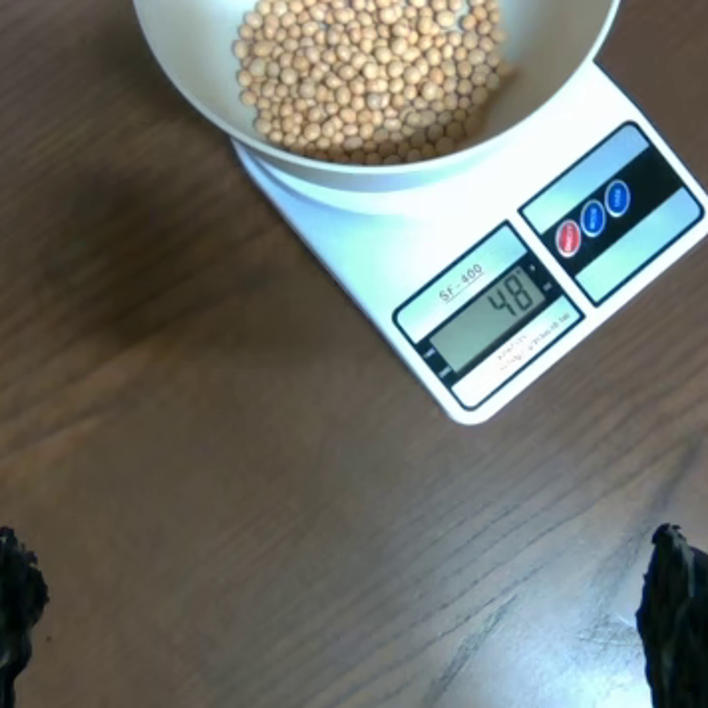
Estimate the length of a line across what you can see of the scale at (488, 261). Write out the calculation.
Physical span ≈ 15.5 cm
Edges: (348, 292), (608, 75)
Span in the image = √((608 - 348)² + (292 - 75)²) = 339 px
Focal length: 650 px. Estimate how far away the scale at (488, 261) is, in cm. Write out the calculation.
Depth = focal length × physical span / span in the image = 650 × 15.5 / 339 = 29.7 cm
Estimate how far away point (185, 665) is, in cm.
28.7
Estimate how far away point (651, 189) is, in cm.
28.9
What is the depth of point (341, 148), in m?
0.27
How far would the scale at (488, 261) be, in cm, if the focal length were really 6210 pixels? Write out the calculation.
Depth = focal length × physical span / span in the image = 6210 × 15.5 / 339 = 283.9 cm
